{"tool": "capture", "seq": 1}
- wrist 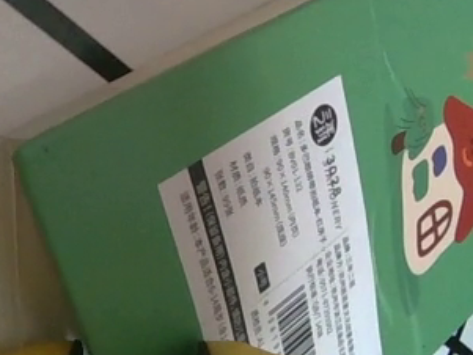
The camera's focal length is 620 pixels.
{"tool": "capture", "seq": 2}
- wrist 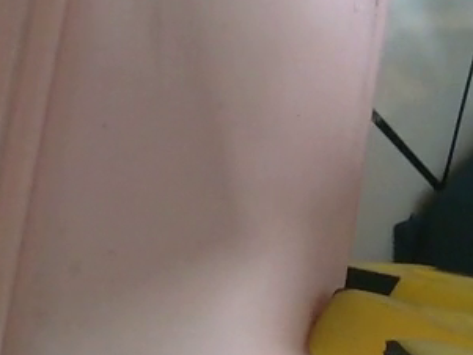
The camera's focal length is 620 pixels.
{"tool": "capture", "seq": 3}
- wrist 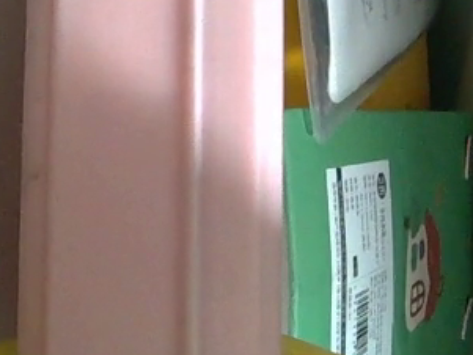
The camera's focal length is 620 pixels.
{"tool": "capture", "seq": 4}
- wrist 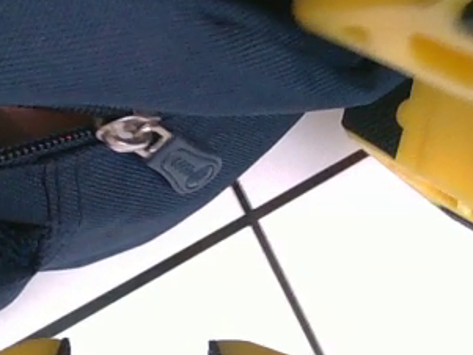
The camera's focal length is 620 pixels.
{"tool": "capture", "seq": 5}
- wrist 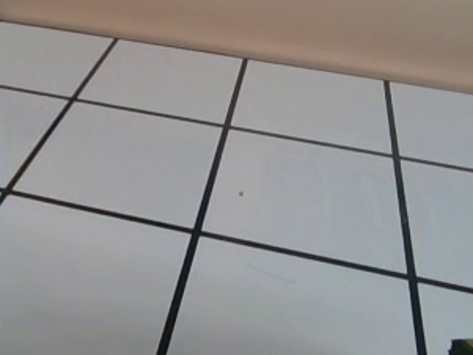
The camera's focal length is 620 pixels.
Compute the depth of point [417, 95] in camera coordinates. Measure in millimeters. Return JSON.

{"estimate_mm": 447}

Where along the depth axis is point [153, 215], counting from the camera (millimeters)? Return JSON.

{"estimate_mm": 308}

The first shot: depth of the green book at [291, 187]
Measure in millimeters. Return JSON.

{"estimate_mm": 102}

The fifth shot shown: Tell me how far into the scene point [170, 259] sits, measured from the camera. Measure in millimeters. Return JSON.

{"estimate_mm": 285}

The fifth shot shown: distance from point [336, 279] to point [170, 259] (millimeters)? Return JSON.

{"estimate_mm": 75}

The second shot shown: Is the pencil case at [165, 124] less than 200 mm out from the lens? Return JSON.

{"estimate": true}

